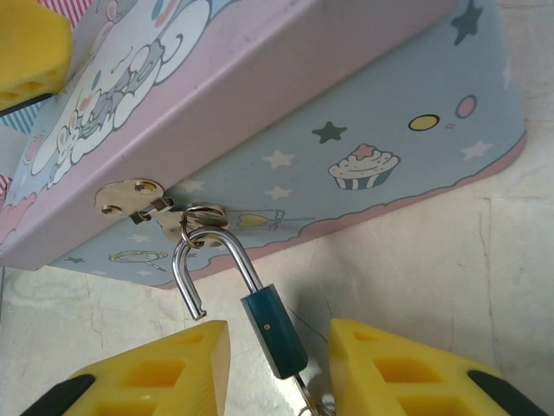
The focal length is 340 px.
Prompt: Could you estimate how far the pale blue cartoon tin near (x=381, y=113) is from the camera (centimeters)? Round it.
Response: 7

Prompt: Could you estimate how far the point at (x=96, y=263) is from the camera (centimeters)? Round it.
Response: 13

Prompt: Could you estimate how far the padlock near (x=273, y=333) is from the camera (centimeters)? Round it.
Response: 10

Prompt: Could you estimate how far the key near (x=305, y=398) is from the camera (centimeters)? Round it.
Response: 10

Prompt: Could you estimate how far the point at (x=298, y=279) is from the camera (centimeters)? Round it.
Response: 12

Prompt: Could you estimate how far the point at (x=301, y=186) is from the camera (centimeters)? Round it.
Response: 9

